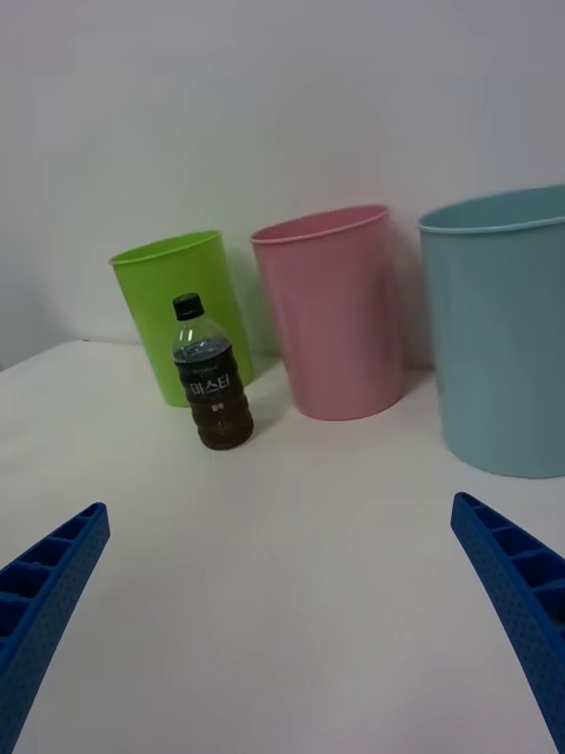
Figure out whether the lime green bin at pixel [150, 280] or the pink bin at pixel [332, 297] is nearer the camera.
The pink bin, it seems.

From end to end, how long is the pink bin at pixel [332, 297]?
My estimate is 265 mm.

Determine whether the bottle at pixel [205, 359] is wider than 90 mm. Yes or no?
No.

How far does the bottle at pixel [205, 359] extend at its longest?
I make the bottle at pixel [205, 359] about 182 mm.

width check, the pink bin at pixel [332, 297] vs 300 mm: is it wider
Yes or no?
No.

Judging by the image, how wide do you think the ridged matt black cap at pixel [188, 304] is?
28 mm, roughly.

